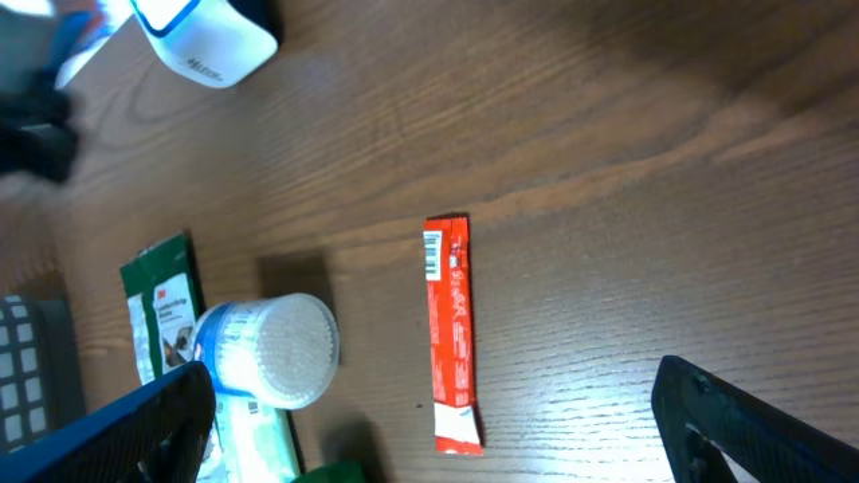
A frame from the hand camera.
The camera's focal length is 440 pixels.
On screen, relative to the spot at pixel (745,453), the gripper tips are higher.
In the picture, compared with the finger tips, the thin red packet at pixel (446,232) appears higher.
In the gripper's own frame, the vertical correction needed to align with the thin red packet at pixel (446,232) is 1.7 inches down.
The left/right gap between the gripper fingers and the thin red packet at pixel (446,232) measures 0.5 inches to the right.
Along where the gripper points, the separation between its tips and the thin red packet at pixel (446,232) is 7.6 inches.
